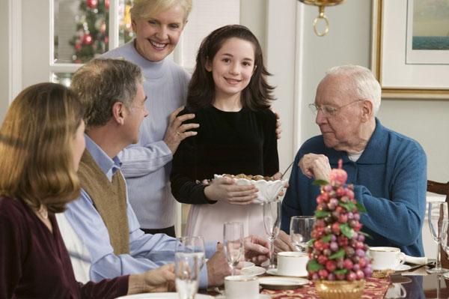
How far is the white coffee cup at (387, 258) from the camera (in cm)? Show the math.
Edge pixels: (370, 257), (402, 257)
Actual span ≈ 9.2 cm
Span in the image = 402 − 370 = 32 px
Focal length ≈ 1230 px
Depth = focal length × actual span / span in the image = 1230 × 9.2 / 32 = 353.6 cm
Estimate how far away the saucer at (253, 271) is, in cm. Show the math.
Edge pixels: (241, 269), (265, 271)
Actual span ≈ 6.9 cm
Span in the image = √((265 − 241)² + (271 − 269)²) = 24 px
Depth = focal length × actual span / span in the image = 1230 × 6.9 / 24 = 353.6 cm
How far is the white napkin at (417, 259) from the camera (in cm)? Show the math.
Edge pixels: (404, 258), (428, 261)
Actual span ≈ 7.4 cm
Span in the image = √((428 − 404)² + (261 − 258)²) = 24 px
Depth = focal length × actual span / span in the image = 1230 × 7.4 / 24 = 379.2 cm
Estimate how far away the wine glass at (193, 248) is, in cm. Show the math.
Edge pixels: (198, 236), (199, 270)
Actual span ≈ 7.8 cm
Span in the image = √((199 − 198)² + (270 − 236)²) = 34 px
Depth = focal length × actual span / span in the image = 1230 × 7.8 / 34 = 282.2 cm
